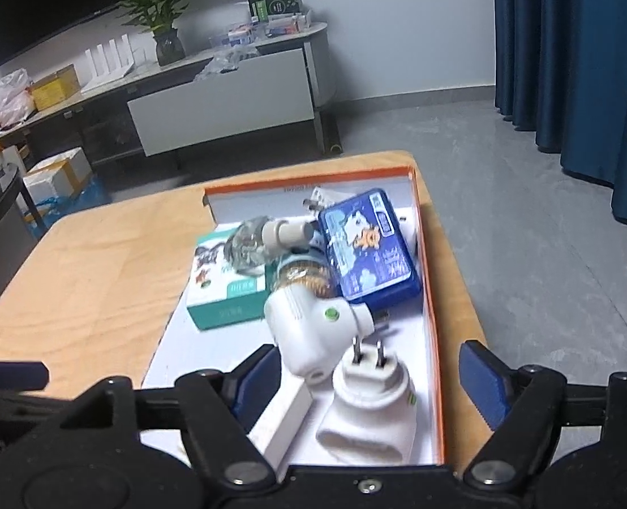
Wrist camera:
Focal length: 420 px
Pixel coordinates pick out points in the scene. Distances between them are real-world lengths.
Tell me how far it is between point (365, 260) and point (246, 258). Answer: 0.3 feet
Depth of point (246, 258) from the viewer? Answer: 1.1 feet
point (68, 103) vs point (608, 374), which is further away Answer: point (68, 103)
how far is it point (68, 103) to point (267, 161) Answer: 2.7 feet
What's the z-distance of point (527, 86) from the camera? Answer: 4.1 feet
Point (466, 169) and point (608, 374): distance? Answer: 2.6 feet
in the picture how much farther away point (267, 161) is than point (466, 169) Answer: 0.9 feet
